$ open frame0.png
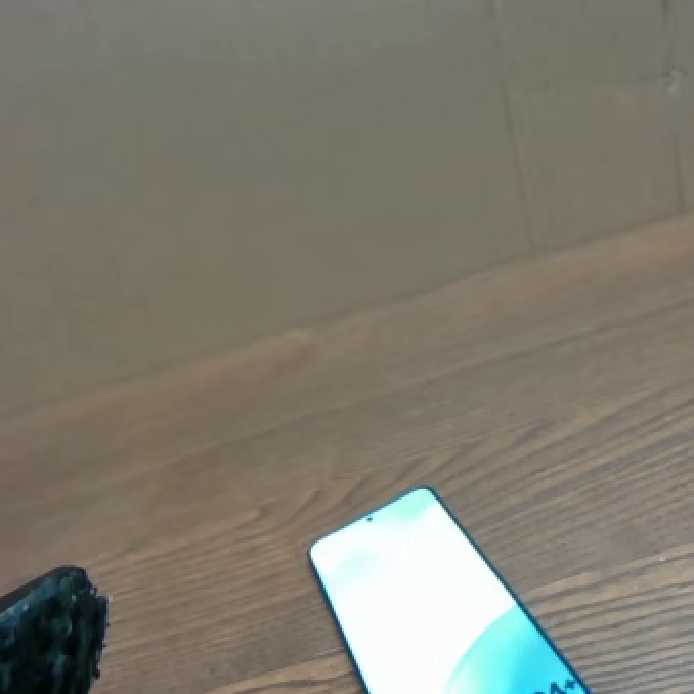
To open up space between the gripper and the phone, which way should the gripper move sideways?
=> left
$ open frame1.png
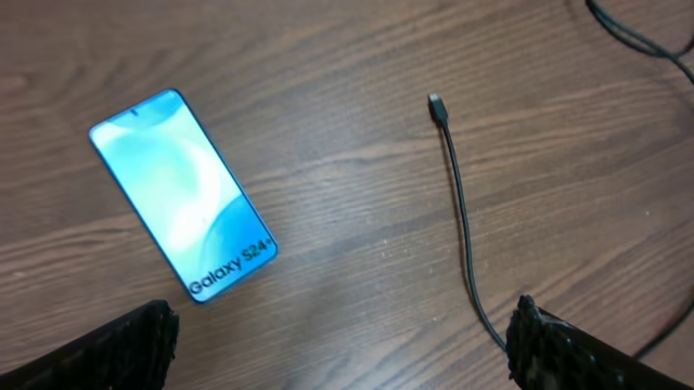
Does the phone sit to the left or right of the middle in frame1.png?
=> left
